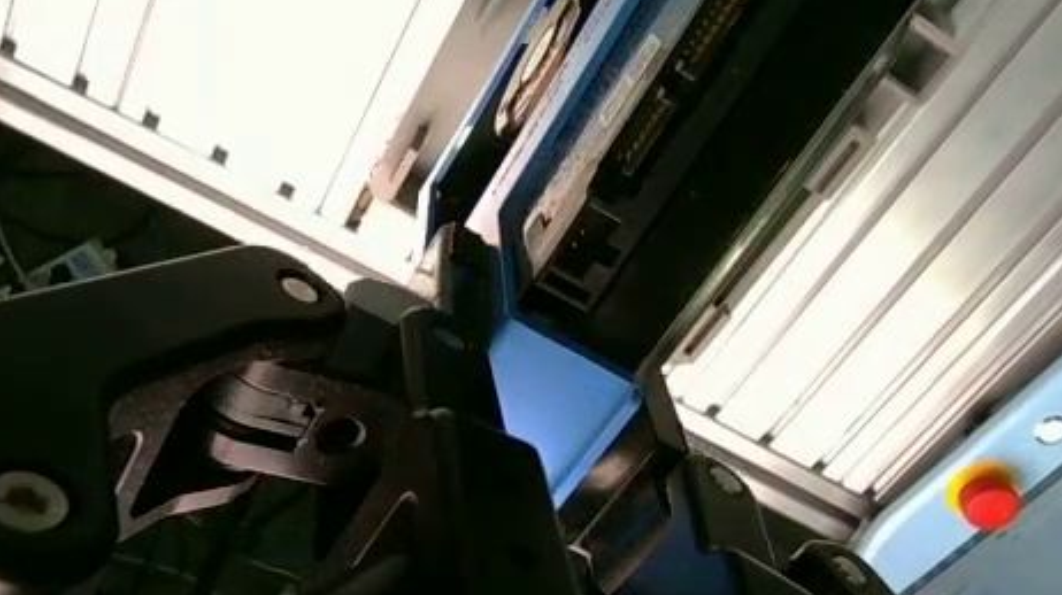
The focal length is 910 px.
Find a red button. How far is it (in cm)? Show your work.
Position in the image: (984, 499)
Edges: (965, 466), (1008, 520)
Apparent size = √((1008 − 965)² + (520 − 466)²) = 69 px
Actual size ≈ 3.6 cm
Distance from the camera = focal length × actual size ÷ apparent size = 910 × 3.6 ÷ 69 = 47.5 cm
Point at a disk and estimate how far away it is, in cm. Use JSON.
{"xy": [732, 51], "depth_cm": 12.2}
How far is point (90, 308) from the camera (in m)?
0.091
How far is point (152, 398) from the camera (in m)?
0.091
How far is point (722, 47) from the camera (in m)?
0.122
